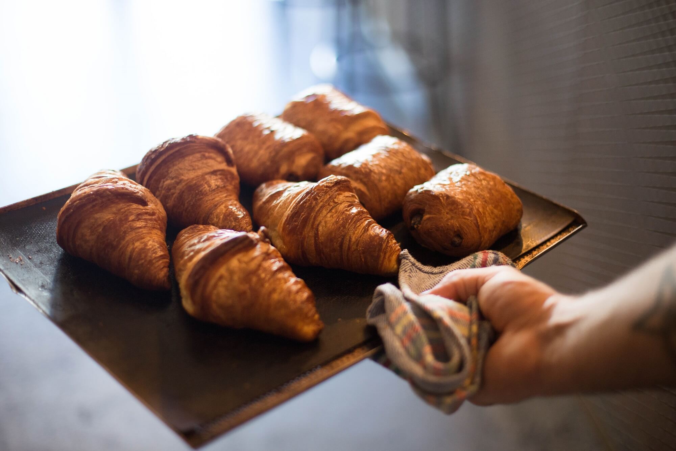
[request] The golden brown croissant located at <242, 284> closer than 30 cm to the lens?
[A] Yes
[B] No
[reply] [B]
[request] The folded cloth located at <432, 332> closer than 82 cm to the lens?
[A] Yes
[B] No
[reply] [A]
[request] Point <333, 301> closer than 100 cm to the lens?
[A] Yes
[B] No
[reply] [A]
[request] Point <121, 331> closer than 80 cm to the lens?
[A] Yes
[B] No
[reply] [A]
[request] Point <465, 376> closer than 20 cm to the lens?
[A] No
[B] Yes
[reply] [A]
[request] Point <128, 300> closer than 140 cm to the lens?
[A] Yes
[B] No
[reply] [A]
